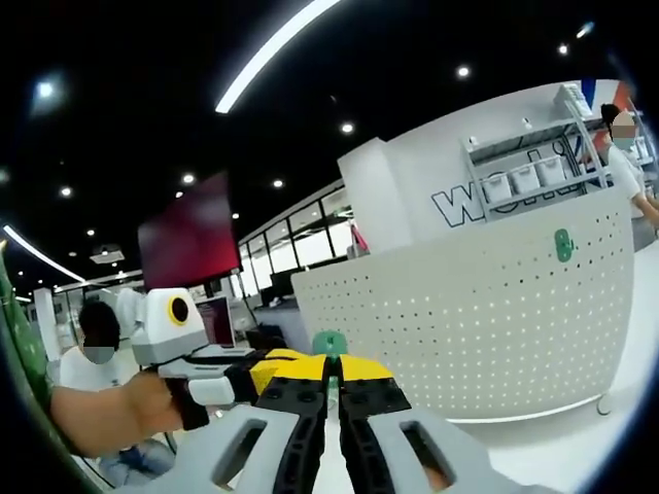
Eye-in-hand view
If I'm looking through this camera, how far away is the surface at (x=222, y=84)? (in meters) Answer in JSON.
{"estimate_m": 1.514}
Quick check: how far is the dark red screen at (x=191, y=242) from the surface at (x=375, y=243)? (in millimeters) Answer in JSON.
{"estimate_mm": 2366}
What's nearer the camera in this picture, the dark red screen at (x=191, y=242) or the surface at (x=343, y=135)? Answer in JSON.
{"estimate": "dark red screen at (x=191, y=242)"}
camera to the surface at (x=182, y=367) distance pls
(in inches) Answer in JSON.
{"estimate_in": 4.8}
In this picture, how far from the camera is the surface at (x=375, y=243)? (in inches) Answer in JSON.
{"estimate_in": 108.9}
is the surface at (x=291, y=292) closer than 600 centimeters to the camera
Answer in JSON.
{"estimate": true}
